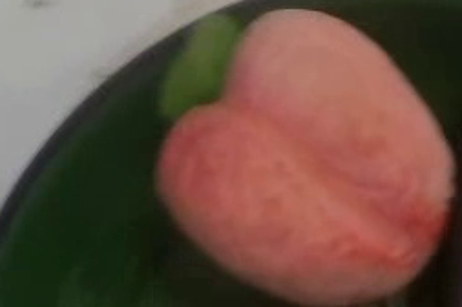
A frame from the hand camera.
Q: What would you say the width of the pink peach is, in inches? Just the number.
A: 2.5
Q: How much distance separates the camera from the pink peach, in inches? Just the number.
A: 10.1
